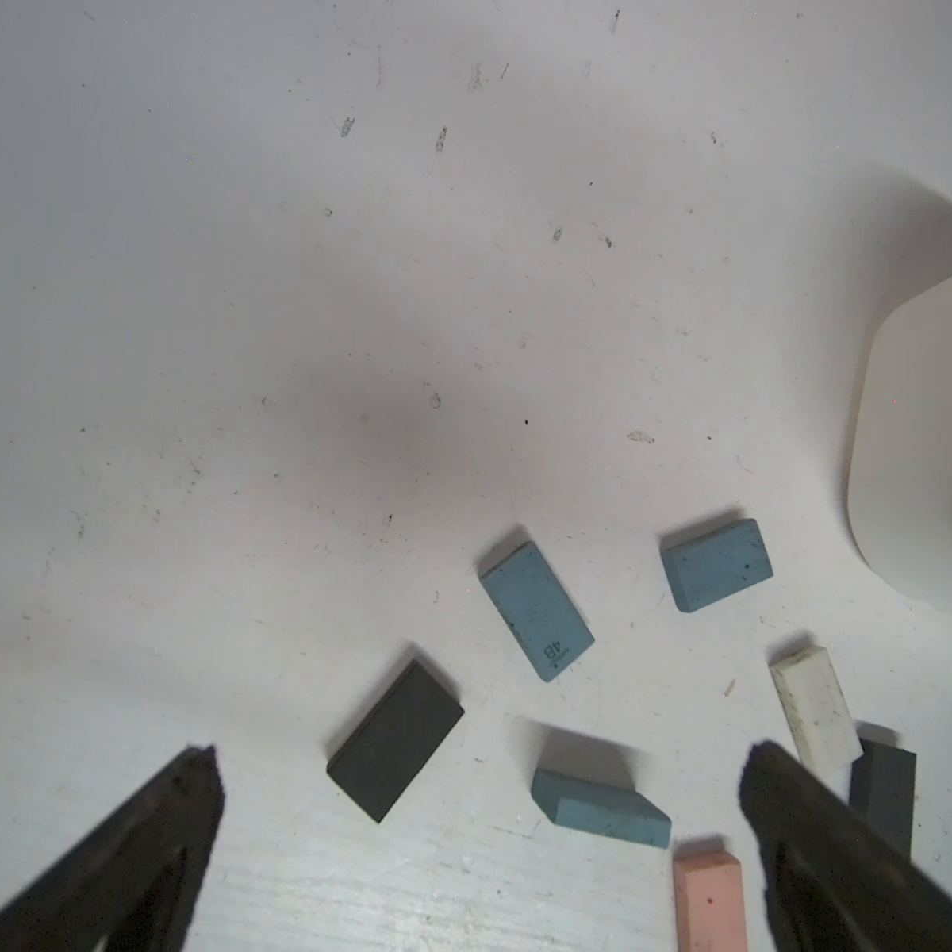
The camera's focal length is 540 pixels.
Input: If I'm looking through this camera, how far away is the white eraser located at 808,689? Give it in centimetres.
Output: 23 cm.
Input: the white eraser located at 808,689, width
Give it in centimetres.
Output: 3 cm.
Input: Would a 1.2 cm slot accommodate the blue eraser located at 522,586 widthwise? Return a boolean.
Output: False
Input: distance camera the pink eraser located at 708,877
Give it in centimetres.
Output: 21 cm.
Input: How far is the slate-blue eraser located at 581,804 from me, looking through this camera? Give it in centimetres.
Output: 19 cm.
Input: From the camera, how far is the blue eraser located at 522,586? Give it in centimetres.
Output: 20 cm.
